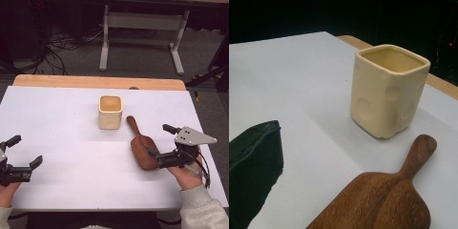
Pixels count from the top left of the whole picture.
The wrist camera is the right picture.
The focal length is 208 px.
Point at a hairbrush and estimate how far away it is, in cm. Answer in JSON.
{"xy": [383, 198], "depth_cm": 18.5}
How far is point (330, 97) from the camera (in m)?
0.376
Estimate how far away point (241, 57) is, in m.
0.462
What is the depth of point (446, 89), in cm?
48.6
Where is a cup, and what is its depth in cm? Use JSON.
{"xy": [389, 90], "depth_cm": 24.6}
